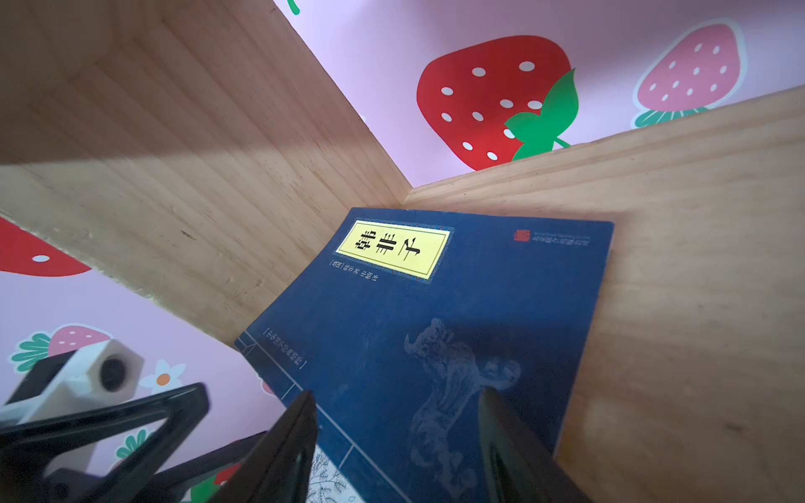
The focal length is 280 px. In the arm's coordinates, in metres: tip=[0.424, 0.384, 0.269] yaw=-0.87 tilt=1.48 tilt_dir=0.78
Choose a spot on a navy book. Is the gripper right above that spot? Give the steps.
Navy book: pixel (437, 304)
Going straight down, the gripper lands at: (431, 434)
Error right in the picture ≈ 0.012 m
Error up in the picture ≈ 0.051 m
Picture right, in the arm's axes = (cos(yaw), sin(yaw)) = (cos(-0.87), sin(-0.87)) = (0.645, -0.764)
Picture up, in the arm's axes = (-sin(yaw), cos(yaw)) = (0.764, 0.645)
Move = error right × picture right + error up × picture up = 0.012 × (0.645, -0.764) + 0.051 × (0.764, 0.645) = (0.047, 0.024) m
New position = tip + move = (0.424, 0.384) + (0.047, 0.024) = (0.471, 0.408) m
Distance to move = √(0.047² + 0.024²) = 0.053 m
Lined up (within 0.02 m)? 0.053 ≥ 0.02, so no
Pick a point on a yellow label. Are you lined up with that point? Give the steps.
Yellow label: pixel (406, 248)
Going straight down, the gripper lands at: (431, 434)
Error right in the picture ≈ 0.001 m
Error up in the picture ≈ 0.097 m
Picture right, in the arm's axes = (cos(yaw), sin(yaw)) = (cos(-0.87), sin(-0.87)) = (0.645, -0.764)
Picture up, in the arm's axes = (-sin(yaw), cos(yaw)) = (0.764, 0.645)
Move = error right × picture right + error up × picture up = 0.001 × (0.645, -0.764) + 0.097 × (0.764, 0.645) = (0.075, 0.062) m
New position = tip + move = (0.424, 0.384) + (0.075, 0.062) = (0.499, 0.446) m
Distance to move = √(0.075² + 0.062²) = 0.097 m
Lined up (within 0.02 m)? 0.097 ≥ 0.02, so no
